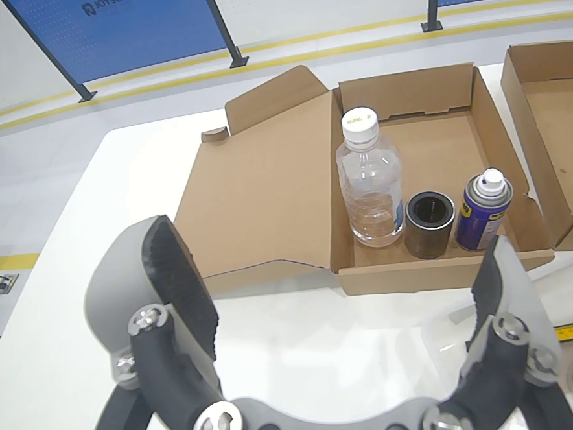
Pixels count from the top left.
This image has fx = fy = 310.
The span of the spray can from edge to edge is 4.2 cm.
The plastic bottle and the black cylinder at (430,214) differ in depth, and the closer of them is the plastic bottle.
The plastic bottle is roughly 6.1 cm across.
